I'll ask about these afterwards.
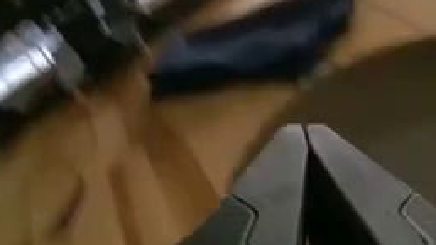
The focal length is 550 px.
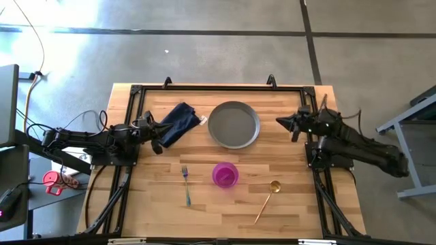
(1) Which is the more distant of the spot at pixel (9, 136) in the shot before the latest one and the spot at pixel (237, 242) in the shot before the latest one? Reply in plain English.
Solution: The more distant is the spot at pixel (9, 136) in the shot before the latest one.
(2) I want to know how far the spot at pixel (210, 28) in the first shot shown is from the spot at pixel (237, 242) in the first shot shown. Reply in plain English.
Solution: Roughly 62.8 centimetres in a straight line.
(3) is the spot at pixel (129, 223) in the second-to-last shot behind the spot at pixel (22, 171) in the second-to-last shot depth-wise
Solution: No
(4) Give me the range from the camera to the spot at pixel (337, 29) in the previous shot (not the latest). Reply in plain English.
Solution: About 54.7 centimetres.
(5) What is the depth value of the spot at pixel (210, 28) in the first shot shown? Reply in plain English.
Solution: Roughly 67.8 centimetres.
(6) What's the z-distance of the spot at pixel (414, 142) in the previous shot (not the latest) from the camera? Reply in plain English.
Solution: 38.3 centimetres from the camera.
